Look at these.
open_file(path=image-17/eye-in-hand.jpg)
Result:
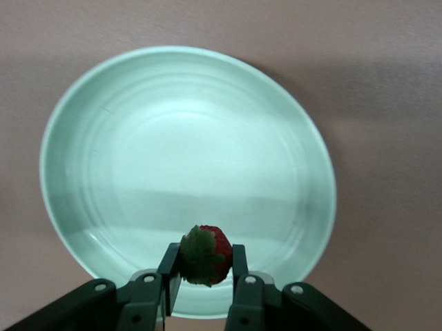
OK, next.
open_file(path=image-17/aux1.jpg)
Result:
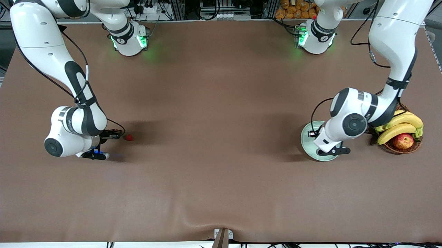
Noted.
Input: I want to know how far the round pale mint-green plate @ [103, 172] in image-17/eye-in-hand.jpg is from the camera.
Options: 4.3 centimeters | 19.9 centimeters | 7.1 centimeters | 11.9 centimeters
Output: 19.9 centimeters
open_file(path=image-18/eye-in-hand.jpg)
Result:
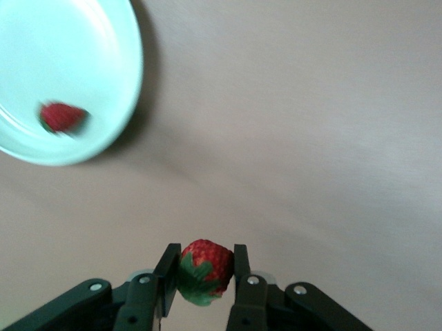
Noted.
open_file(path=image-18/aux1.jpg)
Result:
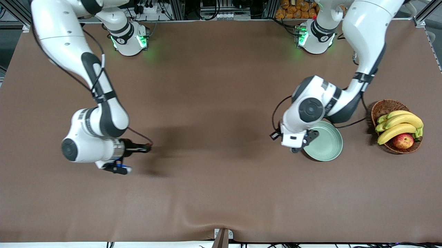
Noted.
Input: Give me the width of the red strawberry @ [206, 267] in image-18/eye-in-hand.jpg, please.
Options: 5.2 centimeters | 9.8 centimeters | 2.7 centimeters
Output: 2.7 centimeters
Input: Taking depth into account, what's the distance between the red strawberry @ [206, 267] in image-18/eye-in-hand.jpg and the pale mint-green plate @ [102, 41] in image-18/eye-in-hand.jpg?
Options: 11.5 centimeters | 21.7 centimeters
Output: 21.7 centimeters
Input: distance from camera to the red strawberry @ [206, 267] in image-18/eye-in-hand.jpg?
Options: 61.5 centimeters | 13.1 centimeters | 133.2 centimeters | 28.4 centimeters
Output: 13.1 centimeters
